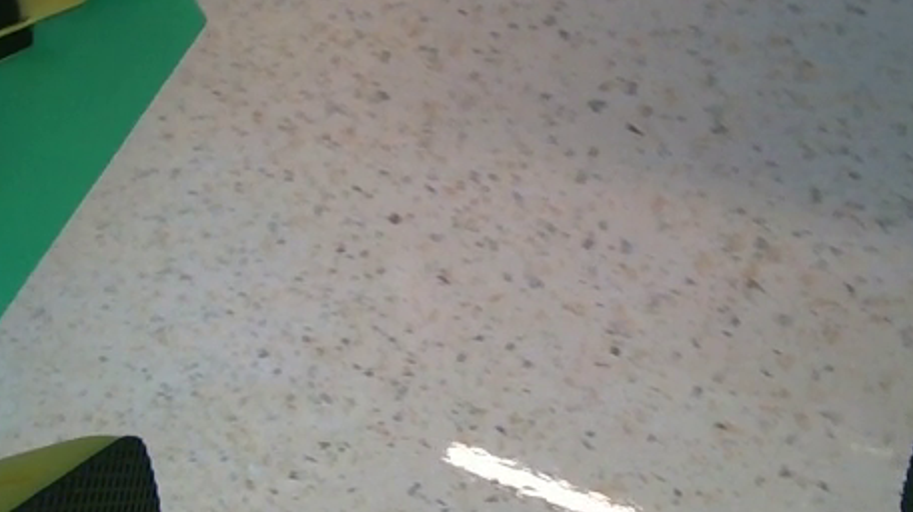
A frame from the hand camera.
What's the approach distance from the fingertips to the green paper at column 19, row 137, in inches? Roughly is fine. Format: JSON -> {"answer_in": 10}
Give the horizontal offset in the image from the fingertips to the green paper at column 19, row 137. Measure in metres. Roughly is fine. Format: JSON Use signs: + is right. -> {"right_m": -0.22}
